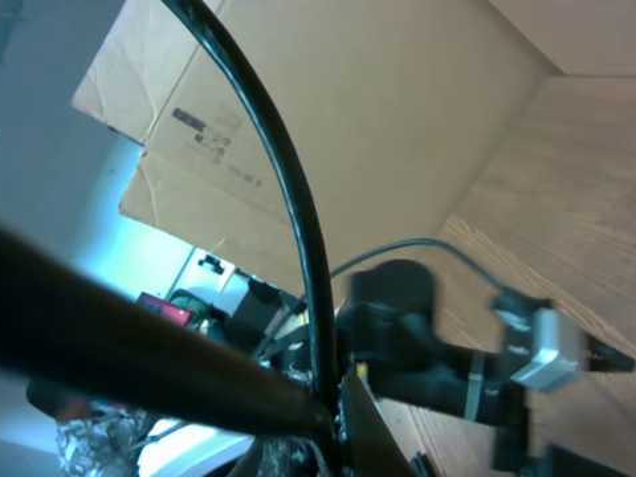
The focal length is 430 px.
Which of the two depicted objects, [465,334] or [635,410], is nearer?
[635,410]

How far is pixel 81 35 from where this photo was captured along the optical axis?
326.4 cm

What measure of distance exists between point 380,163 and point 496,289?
1.349 ft

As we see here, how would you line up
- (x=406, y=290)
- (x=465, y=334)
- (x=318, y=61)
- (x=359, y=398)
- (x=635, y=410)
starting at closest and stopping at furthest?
1. (x=359, y=398)
2. (x=406, y=290)
3. (x=635, y=410)
4. (x=465, y=334)
5. (x=318, y=61)

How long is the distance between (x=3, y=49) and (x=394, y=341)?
4074 mm

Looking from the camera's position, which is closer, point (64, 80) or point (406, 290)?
point (406, 290)

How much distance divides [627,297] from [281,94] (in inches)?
28.94

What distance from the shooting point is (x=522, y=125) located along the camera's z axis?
3.100 ft

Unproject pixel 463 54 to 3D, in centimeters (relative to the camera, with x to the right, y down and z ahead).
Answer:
(33.2, -41.8, 95.9)

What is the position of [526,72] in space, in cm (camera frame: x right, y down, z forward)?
(49.5, -39.4, 98.9)

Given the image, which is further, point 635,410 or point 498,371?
point 635,410

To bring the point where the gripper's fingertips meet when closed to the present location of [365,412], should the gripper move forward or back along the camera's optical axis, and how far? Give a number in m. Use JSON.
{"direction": "back", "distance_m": 0.022}

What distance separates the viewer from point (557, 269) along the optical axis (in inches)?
26.55

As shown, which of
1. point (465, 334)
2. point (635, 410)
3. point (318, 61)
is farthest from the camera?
point (318, 61)

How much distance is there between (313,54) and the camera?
0.91 m

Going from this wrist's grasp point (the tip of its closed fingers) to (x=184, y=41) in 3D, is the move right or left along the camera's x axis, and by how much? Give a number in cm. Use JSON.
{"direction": "left", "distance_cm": 26.9}

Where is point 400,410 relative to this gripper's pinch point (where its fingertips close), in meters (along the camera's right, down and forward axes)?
(0.161, 0.305, 0.747)

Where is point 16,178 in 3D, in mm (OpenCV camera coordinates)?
(-2410, -484, 3520)

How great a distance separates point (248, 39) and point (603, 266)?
2.523ft

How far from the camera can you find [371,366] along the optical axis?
33.8cm

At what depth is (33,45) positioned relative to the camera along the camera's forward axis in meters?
3.25

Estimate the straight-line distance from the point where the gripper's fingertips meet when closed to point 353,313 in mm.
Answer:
219

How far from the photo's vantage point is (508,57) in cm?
97.4

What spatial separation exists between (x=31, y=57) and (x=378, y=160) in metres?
3.42

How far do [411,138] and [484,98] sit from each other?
0.20m

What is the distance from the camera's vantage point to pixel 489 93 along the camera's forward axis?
3.270ft

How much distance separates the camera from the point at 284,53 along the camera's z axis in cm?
90.3
